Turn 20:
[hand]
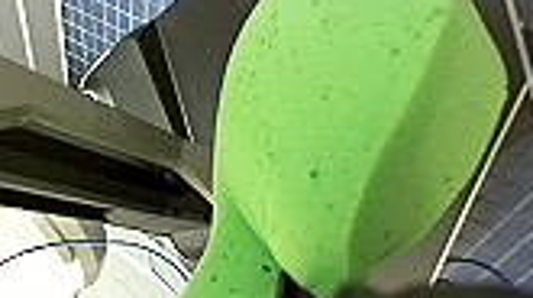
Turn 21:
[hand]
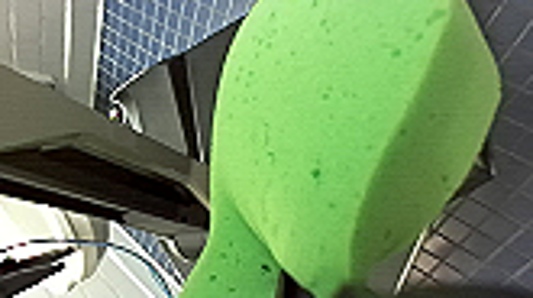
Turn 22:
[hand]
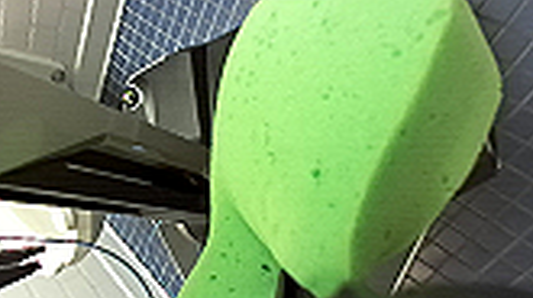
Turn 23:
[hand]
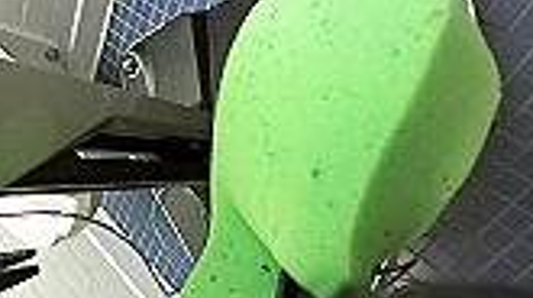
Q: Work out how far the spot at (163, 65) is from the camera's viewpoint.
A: 58.3 cm
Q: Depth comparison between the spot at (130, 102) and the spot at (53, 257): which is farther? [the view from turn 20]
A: the spot at (53, 257)
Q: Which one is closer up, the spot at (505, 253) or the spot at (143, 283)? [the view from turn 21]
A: the spot at (505, 253)
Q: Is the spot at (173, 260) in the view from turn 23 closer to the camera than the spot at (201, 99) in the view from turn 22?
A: no
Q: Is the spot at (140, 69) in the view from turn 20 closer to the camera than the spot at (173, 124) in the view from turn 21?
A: yes
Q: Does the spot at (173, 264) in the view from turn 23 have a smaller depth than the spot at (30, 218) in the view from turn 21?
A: no
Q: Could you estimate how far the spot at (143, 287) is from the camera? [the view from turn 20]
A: 108.2 cm
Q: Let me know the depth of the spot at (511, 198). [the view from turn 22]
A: 55.7 cm
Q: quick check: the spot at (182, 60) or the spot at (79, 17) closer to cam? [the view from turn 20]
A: the spot at (182, 60)
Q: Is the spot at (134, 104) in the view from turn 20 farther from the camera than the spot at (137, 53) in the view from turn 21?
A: no
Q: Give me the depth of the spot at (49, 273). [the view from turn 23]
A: 96.0 cm
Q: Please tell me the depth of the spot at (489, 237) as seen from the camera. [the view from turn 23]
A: 60.7 cm
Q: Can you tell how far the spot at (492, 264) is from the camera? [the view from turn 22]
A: 59.0 cm
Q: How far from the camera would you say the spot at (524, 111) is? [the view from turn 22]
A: 52.6 cm
